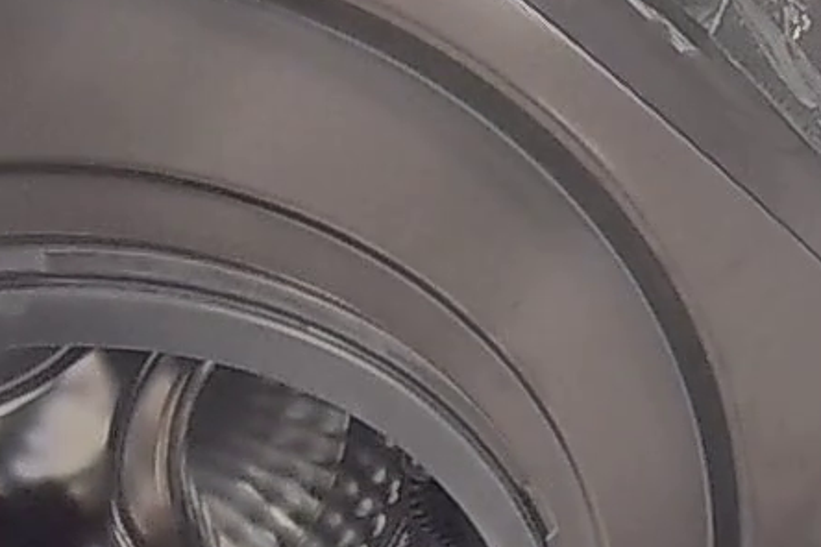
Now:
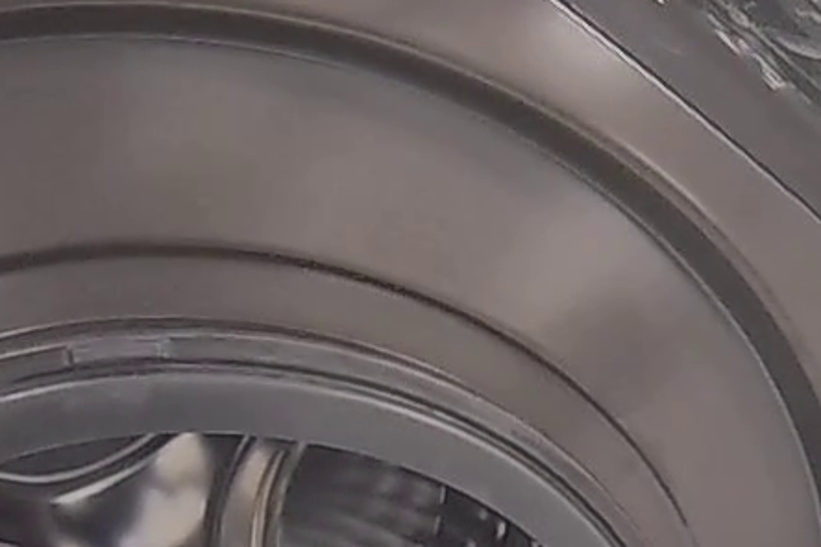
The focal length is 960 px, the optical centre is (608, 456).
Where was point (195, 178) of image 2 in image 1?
[72, 97]
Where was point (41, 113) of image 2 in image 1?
out of view
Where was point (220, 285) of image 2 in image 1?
[98, 202]
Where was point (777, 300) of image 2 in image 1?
[651, 225]
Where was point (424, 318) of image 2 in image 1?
[298, 236]
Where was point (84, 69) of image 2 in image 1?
out of view
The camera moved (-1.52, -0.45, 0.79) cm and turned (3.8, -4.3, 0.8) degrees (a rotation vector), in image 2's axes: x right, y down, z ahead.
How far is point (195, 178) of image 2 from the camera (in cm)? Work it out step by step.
Match in image 1: (72, 97)
Lens distortion: too large to triangulate
Estimated depth ≈ 18.9 cm
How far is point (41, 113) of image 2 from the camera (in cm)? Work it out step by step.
Match in image 1: out of view, so can't triangulate
Estimated depth ≈ 16.9 cm
